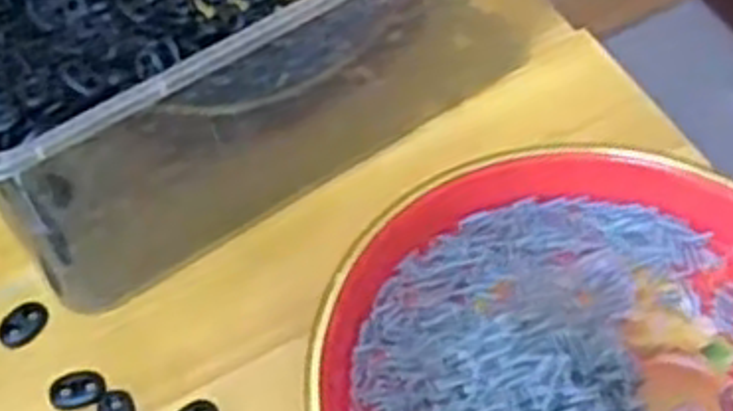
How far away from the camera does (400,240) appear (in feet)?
1.669

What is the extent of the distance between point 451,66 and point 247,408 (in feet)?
0.631

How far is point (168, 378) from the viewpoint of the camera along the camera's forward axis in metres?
0.484

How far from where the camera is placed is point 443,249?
511 mm

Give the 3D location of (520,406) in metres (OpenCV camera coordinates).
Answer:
(0.058, 0.075, 0.462)

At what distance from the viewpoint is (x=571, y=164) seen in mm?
528

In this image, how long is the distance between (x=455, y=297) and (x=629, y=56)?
74.5 cm

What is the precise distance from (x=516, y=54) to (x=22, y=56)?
0.225 metres

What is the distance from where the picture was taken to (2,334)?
0.485 m

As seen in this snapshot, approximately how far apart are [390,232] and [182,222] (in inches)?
3.44

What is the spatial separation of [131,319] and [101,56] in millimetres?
119

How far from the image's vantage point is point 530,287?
0.504 meters

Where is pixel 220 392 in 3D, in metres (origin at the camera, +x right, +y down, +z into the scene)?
(-0.058, 0.074, 0.481)

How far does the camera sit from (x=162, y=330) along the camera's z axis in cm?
49.4

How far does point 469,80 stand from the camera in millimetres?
567

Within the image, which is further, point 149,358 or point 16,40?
point 16,40

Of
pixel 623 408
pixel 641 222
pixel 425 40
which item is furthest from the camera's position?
pixel 425 40

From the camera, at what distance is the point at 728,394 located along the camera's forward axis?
0.484 metres

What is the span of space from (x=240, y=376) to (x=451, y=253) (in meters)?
0.101

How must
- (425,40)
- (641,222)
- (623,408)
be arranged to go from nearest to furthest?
(623,408), (641,222), (425,40)

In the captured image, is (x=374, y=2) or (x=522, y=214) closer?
(x=522, y=214)

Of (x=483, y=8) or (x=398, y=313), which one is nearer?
(x=398, y=313)

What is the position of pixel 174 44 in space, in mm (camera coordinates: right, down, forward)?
(-87, -73, 549)
